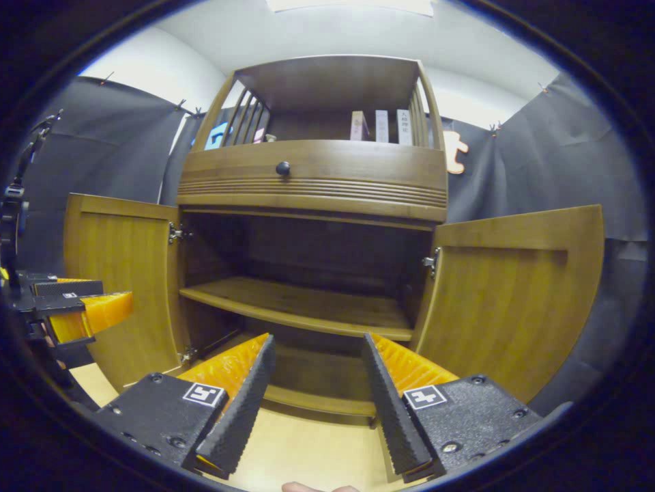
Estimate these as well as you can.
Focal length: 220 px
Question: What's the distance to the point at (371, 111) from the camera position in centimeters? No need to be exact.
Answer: The point at (371, 111) sits about 74 cm away.

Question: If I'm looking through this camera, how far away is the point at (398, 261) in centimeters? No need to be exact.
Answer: Close to 68 cm.

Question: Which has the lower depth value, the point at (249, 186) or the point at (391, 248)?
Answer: That's the point at (249, 186).

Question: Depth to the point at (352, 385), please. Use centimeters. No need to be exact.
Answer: Around 52 cm.

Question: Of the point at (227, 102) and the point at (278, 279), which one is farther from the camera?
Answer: I'd go with the point at (227, 102).

